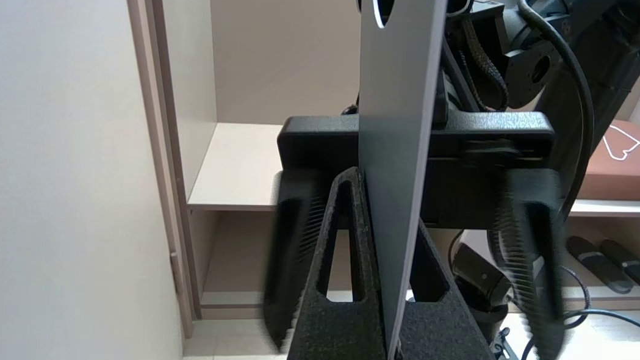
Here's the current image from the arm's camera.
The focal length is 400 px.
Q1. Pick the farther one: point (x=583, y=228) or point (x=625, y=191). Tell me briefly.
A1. Probably point (x=583, y=228).

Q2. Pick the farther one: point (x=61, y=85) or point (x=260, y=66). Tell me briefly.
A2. Probably point (x=260, y=66).

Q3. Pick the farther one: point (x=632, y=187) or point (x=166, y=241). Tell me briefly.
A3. Probably point (x=632, y=187).

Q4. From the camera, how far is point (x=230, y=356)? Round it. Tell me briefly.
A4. 1.03 metres or so.

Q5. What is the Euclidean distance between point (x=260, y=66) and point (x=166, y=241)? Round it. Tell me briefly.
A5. Close to 0.64 metres.

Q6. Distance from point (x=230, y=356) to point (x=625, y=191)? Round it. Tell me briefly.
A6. 1.16 metres

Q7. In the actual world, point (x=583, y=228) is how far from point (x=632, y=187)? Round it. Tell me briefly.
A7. 0.50 metres or so.

